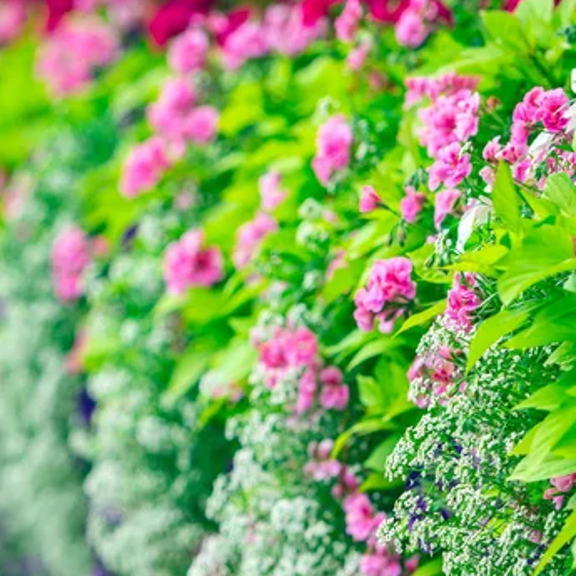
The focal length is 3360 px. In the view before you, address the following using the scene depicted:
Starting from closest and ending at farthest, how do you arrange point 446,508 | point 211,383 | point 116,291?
1. point 446,508
2. point 211,383
3. point 116,291

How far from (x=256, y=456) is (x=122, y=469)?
113cm

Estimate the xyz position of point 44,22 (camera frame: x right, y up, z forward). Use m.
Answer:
(-0.72, 0.78, 9.88)

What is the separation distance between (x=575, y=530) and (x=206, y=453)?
2.49 m

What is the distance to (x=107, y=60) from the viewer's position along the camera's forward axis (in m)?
8.90

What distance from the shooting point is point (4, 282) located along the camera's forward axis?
326 inches

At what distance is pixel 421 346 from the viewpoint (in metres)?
4.55

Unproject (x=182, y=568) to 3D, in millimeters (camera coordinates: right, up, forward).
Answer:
(-208, -553, 6624)

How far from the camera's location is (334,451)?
5.25 metres

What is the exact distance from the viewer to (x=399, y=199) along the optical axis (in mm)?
5273

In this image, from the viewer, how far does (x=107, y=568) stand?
7.81 metres

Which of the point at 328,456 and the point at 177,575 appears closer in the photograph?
the point at 328,456

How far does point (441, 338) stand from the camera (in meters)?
4.52

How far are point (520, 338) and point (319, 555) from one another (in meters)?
1.30

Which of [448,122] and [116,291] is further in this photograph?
[116,291]

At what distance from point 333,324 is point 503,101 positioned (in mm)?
511

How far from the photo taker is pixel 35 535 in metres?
8.67

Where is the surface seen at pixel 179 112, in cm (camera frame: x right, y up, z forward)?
(-23, 38, 723)

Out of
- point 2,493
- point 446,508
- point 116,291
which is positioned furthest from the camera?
point 2,493

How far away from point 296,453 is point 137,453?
118 centimetres

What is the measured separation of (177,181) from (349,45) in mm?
720

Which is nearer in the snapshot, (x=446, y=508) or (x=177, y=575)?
(x=446, y=508)

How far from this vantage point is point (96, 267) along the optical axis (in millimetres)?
7367
